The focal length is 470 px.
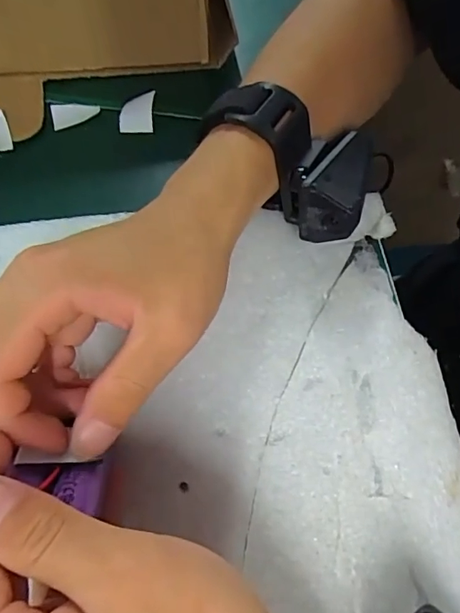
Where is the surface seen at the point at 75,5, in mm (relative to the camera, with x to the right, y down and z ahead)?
(-90, -176, 273)

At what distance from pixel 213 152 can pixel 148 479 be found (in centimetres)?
15.5

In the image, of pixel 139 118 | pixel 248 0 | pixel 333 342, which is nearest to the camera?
pixel 333 342

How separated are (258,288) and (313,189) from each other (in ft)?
0.193

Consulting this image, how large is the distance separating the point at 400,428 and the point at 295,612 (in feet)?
0.289

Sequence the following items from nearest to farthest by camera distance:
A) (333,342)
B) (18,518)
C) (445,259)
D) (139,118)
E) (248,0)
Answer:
(18,518) < (333,342) < (139,118) < (248,0) < (445,259)

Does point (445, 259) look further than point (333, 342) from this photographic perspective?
Yes

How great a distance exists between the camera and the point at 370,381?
22.6 cm

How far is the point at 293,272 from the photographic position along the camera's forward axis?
25.4 centimetres

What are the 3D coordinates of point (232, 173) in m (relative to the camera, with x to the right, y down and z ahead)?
(0.001, -0.065, 0.225)

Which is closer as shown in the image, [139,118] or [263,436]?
[263,436]

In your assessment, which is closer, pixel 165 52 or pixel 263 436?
pixel 263 436

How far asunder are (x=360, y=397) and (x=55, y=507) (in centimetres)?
14.0

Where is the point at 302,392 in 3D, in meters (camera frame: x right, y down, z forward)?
(0.035, 0.041, 0.225)

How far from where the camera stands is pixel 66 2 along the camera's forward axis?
0.270 m

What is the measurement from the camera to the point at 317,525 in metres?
0.202

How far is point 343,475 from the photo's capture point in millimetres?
210

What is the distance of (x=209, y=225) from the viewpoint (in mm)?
205

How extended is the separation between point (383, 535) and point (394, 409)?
2.13 inches

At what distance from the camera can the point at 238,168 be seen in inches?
8.87

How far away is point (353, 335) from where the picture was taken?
235 mm

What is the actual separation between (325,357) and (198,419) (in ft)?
0.225

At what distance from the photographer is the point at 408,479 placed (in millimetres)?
207
